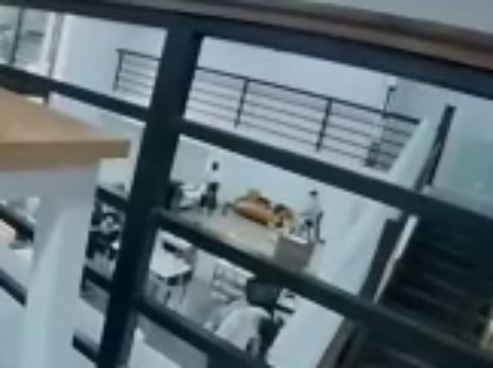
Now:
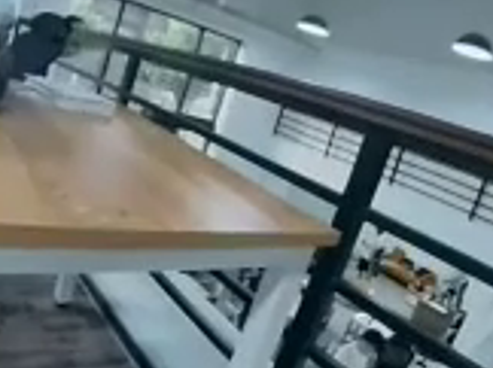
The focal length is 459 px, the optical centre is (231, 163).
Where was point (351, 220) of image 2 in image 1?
[161, 136]
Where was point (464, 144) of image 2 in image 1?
[281, 17]
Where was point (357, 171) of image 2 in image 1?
[162, 78]
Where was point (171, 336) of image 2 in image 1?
out of view
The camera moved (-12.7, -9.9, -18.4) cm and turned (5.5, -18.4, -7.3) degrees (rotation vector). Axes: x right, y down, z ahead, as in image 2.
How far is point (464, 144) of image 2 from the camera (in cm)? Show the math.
Match in image 1: (281, 17)
Lens distortion: too large to triangulate
Depth by eye: about 81.3 cm
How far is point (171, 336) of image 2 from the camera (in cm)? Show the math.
Match in image 1: out of view, so can't triangulate
Depth by eye: about 147.1 cm
